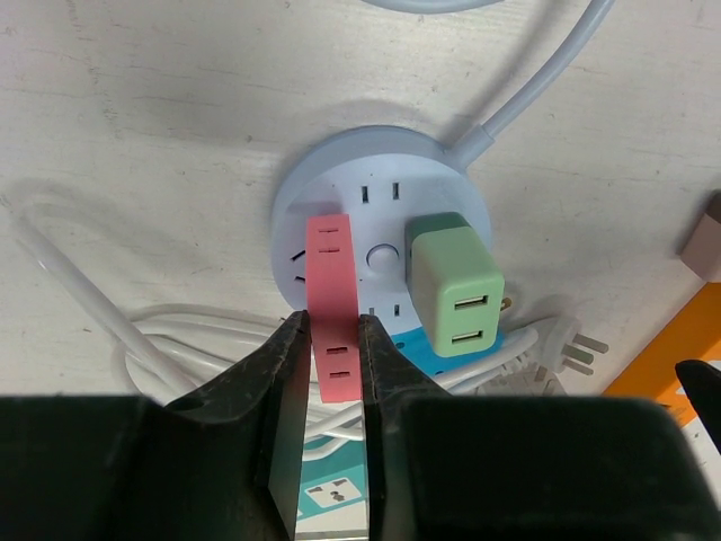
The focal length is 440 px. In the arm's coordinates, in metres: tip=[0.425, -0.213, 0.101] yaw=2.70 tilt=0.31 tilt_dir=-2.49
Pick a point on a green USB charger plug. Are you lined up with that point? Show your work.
Green USB charger plug: at (454, 278)
Going straight down, the gripper lands at: (336, 324)
Error right in the picture ≈ 0.043 m
Error up in the picture ≈ 0.008 m
Picture right, in the arm's axes = (cos(yaw), sin(yaw)) = (cos(2.70), sin(2.70)) = (-0.904, 0.427)
Picture up, in the arm's axes = (-sin(yaw), cos(yaw)) = (-0.427, -0.904)
Move = error right × picture right + error up × picture up = 0.043 × (-0.904, 0.427) + 0.008 × (-0.427, -0.904) = (-0.042, 0.011) m
Goal = tip + move = (0.425, -0.213) + (-0.042, 0.011) = (0.383, -0.202) m
Distance to move = √((-0.042)² + 0.011²) = 0.043 m
Lined up (within 0.02 m)? 0.043 ≥ 0.02, so no
